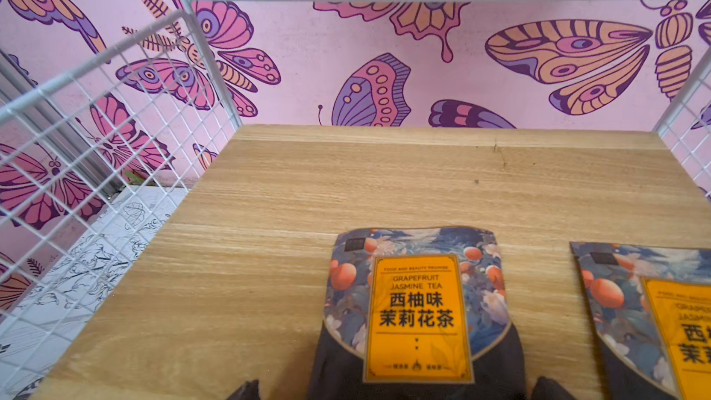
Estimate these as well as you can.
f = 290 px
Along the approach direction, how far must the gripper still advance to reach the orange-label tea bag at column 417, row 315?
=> About 1.0 in.
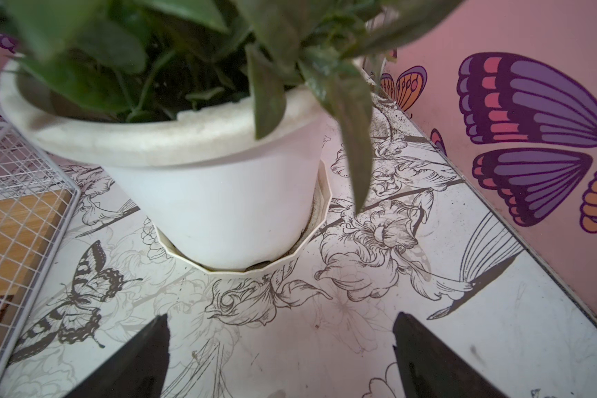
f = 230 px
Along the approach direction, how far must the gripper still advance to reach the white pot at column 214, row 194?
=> About 1.1 in.
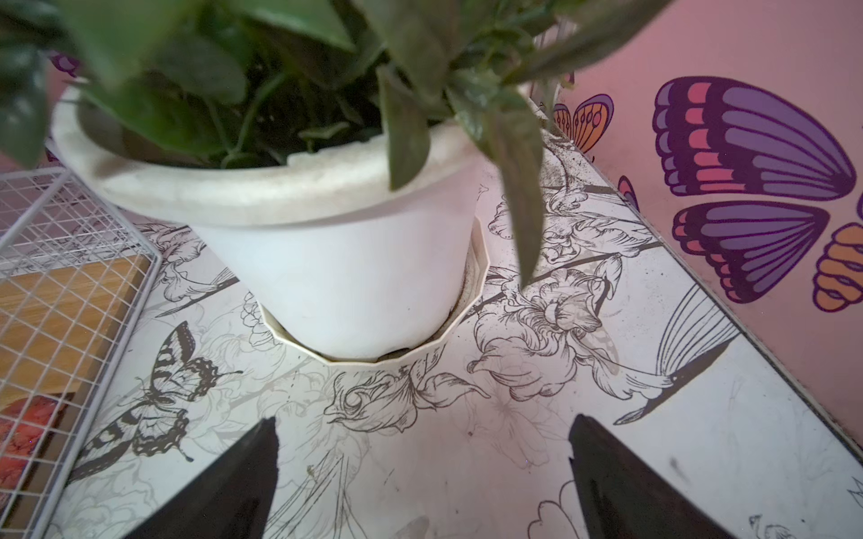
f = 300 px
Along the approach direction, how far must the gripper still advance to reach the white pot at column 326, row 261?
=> About 1.1 in.
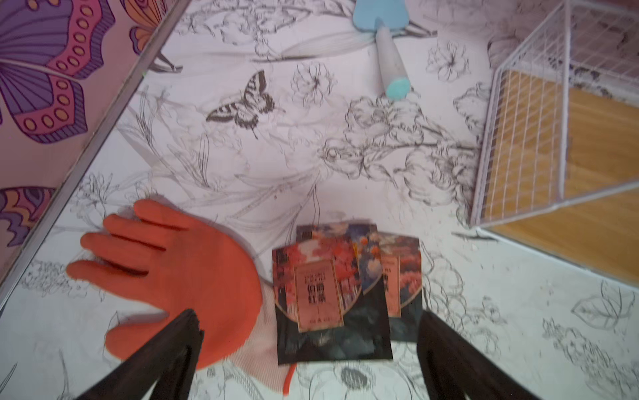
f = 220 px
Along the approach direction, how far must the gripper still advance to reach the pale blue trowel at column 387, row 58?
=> About 9.0 in.
